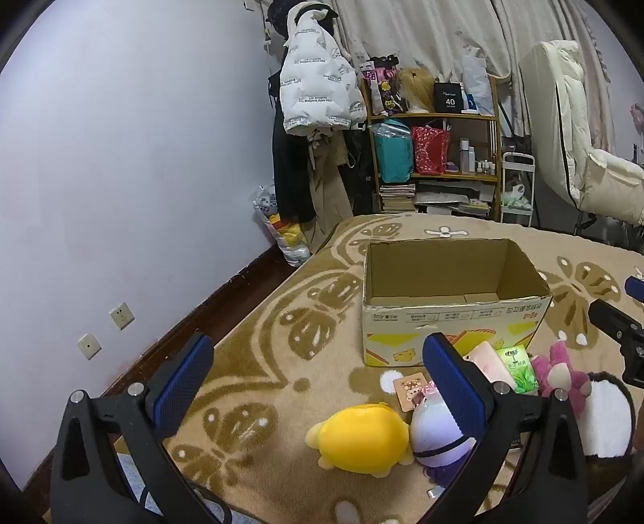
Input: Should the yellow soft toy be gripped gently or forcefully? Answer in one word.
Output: Gently
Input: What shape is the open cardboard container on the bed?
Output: It is a rectangular box with an open top.
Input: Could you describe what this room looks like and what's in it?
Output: It looks like a bedroom with a bed covered by a tan blanket with a butterfly pattern, where an open cardboard box sits beside several soft toys and small packages. Behind it are a shelf of bags and bottles, hanging clothes including a white puffy jacket, pale curtains and a cream padded chair. Parts of a black and blue gripper show at the edges of the view.
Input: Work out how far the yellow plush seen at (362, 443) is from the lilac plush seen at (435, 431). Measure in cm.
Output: distance from the yellow plush seen at (362, 443) to the lilac plush seen at (435, 431) is roughly 6.5 centimeters
